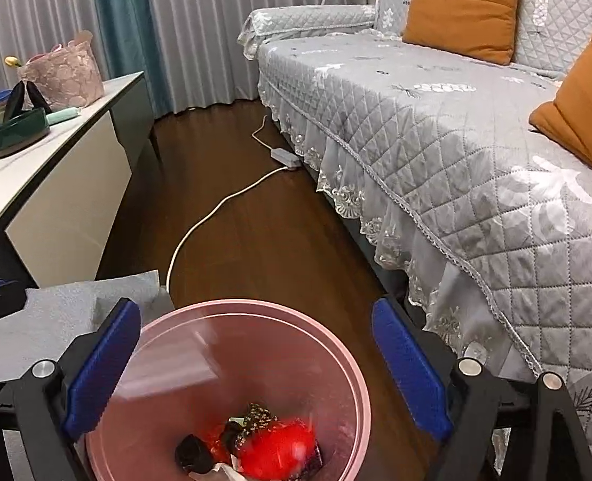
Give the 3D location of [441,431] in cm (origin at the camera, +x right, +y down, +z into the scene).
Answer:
(4.0, 5.0, 6.9)

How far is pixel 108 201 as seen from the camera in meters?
0.64

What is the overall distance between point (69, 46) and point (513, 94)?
101.9 centimetres

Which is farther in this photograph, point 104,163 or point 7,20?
point 7,20

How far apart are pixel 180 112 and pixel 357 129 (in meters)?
1.78

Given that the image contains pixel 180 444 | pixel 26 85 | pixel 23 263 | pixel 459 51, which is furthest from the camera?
pixel 459 51

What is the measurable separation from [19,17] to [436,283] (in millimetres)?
2524

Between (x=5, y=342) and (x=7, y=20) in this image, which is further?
(x=7, y=20)

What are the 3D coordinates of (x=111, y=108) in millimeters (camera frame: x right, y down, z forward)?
(-483, -347, 718)

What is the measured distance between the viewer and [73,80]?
2.052 ft

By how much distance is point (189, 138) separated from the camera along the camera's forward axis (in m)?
1.54

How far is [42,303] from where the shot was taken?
28.5cm

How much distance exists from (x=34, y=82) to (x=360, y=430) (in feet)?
3.22

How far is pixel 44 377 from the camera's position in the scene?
0.06 m

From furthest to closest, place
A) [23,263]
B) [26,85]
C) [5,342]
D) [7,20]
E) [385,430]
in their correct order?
[7,20], [26,85], [385,430], [23,263], [5,342]

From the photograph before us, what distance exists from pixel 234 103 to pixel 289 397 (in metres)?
1.99

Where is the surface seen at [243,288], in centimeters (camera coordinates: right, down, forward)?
(-11.8, 10.9, 73.7)

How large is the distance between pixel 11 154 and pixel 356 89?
2.238 ft

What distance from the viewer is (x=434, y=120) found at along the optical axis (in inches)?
14.27

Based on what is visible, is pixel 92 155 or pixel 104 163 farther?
pixel 104 163

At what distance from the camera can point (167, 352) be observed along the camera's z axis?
0.32 metres

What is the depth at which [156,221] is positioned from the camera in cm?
96.3

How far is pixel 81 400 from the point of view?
0.210 ft
